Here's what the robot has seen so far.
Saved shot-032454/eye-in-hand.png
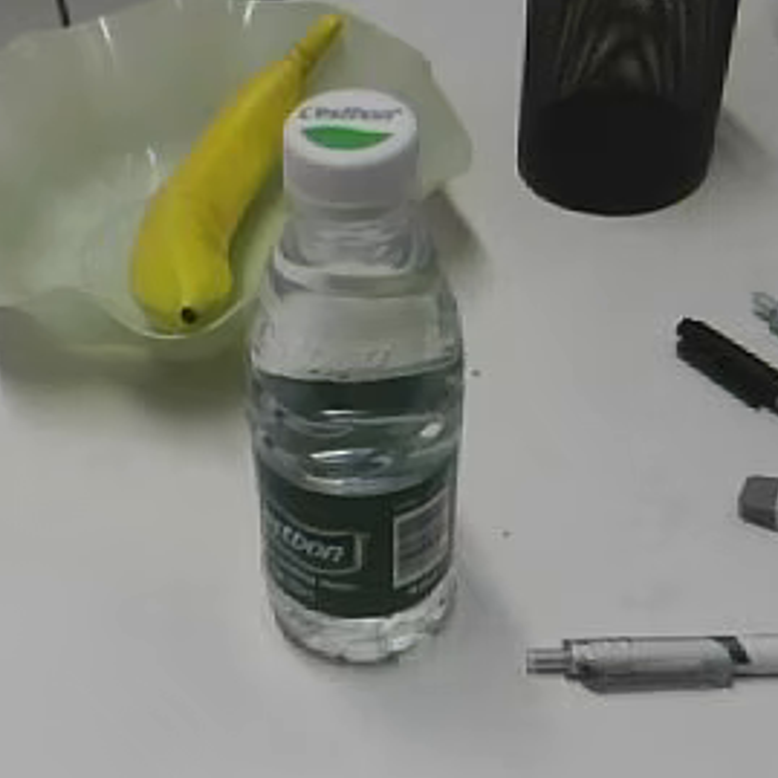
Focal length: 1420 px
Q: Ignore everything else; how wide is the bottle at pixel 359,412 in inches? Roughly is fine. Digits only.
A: 2
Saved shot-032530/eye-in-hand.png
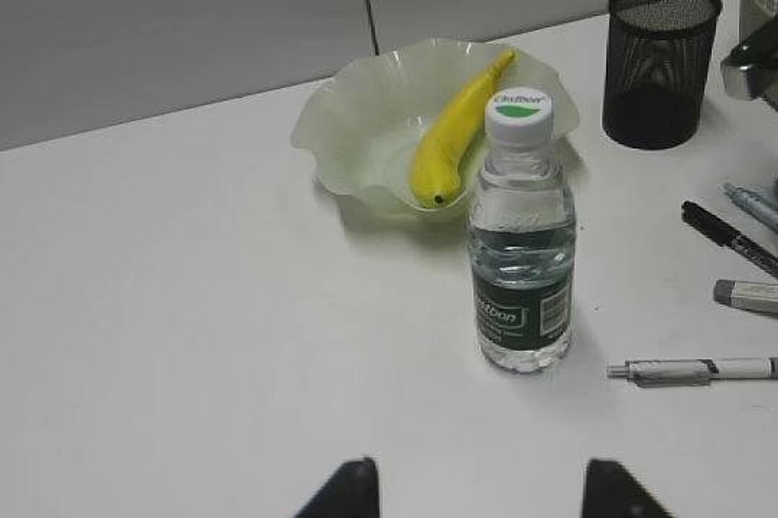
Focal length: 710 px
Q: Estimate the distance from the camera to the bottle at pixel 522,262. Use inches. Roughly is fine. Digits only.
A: 14
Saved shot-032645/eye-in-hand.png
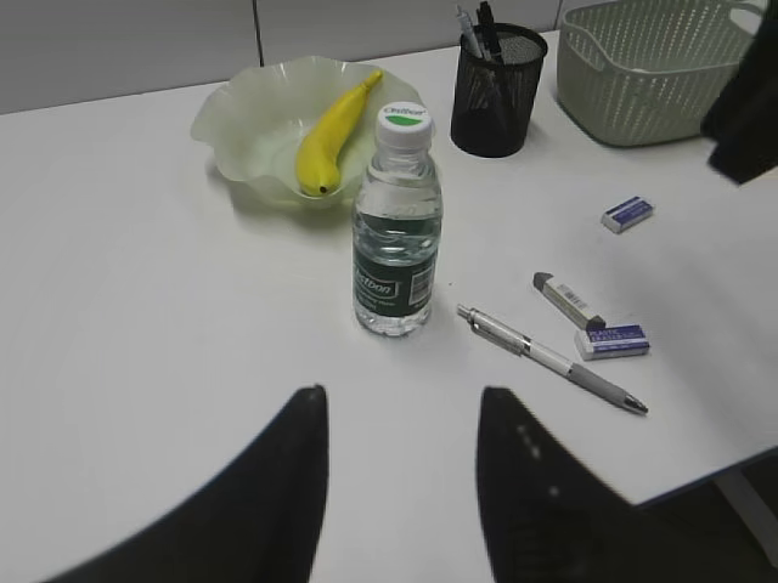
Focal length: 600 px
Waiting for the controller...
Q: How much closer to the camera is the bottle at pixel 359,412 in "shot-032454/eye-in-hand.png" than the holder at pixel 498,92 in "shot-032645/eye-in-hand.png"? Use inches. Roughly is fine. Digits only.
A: 7
